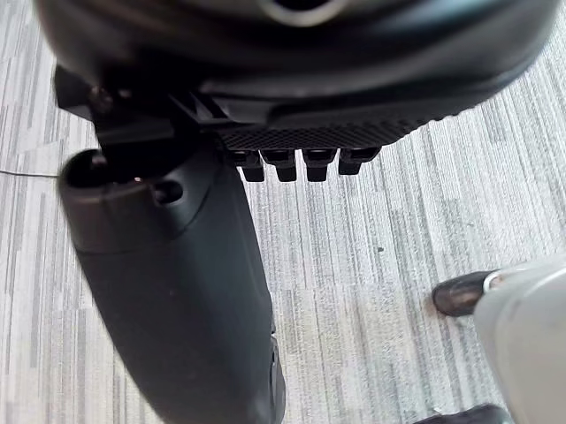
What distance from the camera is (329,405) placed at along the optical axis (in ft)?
1.666

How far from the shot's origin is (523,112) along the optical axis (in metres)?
0.520

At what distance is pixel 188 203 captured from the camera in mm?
51

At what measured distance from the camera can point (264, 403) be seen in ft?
0.251

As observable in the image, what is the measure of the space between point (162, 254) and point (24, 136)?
1238 mm

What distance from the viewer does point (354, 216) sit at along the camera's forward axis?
55.6 centimetres

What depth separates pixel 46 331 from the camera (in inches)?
27.88

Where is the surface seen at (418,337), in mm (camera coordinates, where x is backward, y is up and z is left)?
(-496, -229, -240)

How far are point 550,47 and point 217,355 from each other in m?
0.811

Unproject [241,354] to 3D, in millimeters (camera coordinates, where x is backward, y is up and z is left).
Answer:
(-66, -34, 12)

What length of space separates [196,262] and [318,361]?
0.553m

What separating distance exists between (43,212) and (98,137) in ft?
3.353

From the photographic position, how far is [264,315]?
0.075m

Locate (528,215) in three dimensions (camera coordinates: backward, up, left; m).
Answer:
(-0.492, -0.001, -0.443)

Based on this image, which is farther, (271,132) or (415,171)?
(415,171)

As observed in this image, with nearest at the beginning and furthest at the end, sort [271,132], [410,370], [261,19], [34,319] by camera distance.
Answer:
[261,19] < [271,132] < [410,370] < [34,319]

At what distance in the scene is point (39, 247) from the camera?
76.9 cm

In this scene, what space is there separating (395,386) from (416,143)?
475mm

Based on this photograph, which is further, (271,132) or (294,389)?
(294,389)

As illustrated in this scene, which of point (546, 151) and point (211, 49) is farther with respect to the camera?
point (546, 151)

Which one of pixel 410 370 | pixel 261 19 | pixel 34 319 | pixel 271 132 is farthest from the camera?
pixel 34 319

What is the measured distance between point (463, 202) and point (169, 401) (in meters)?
0.588

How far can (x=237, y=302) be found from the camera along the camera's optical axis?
6.3 cm
